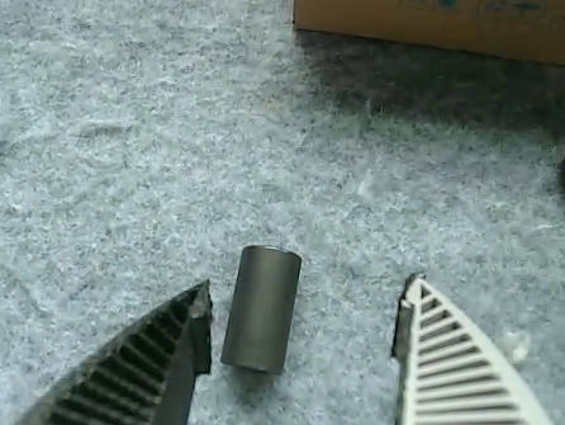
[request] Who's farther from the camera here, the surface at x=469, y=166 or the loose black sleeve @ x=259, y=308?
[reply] The surface at x=469, y=166
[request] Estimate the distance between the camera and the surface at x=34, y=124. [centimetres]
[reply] 18.9 centimeters
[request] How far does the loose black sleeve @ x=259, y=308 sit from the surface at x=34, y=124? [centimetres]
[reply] 10.1 centimeters
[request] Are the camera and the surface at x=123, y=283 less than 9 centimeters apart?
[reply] No
